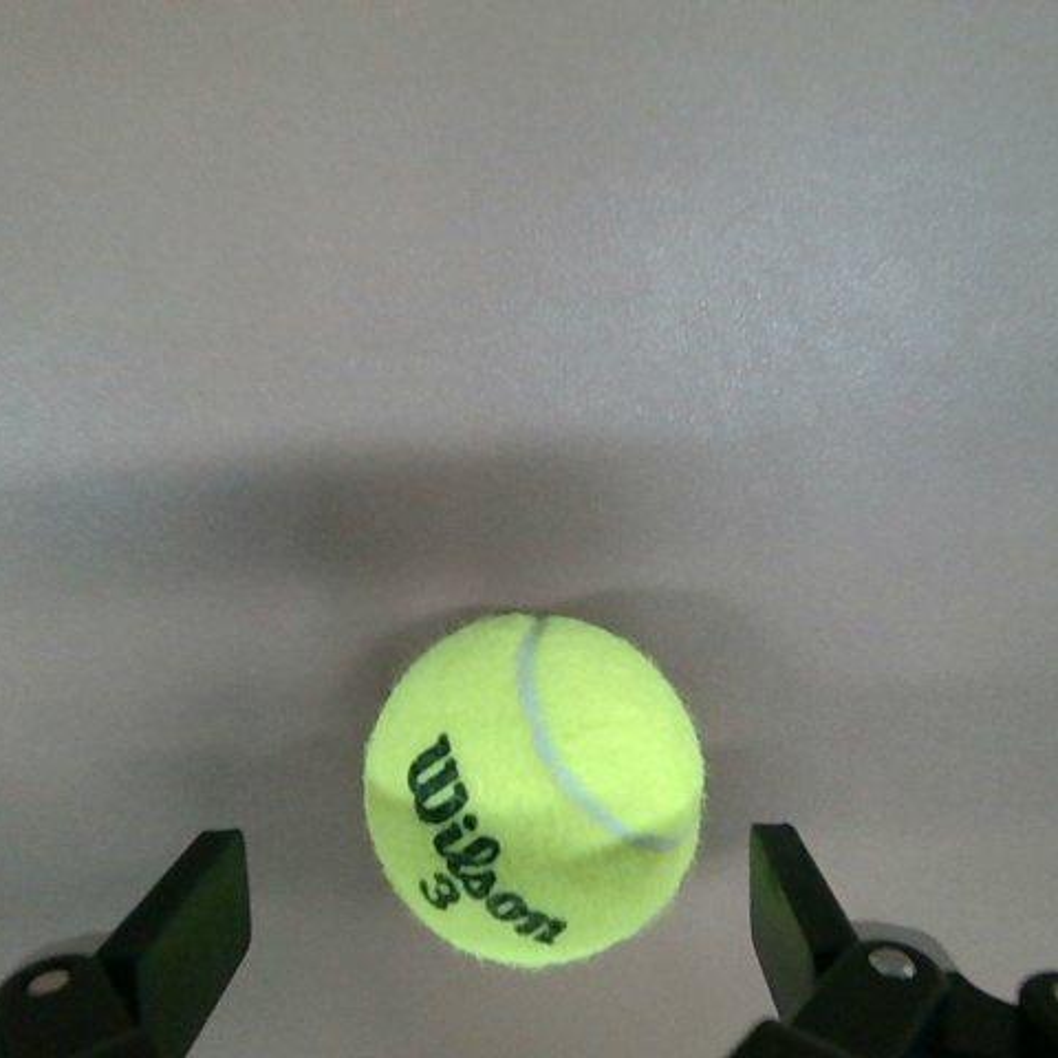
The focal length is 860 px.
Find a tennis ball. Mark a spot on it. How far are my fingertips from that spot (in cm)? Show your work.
Where the fingertips would meet: pixel (500, 843), depth ≈ 16.4 cm
Tennis ball: pixel (534, 754), depth ≈ 14.4 cm
Forward = object depth - fingertip depth = 14.4 - 16.4 = -2.0 cm
Right of the fingertips ≈ 0.7 cm
Down from the fingertips ≈ -2.2 cm
Straight-line distance = √(forward² + right² + down²) = √((-2.0)² + 0.7² + (-2.2)²) = 3.1 cm
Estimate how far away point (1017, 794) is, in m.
0.201
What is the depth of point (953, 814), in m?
0.201
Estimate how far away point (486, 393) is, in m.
0.190
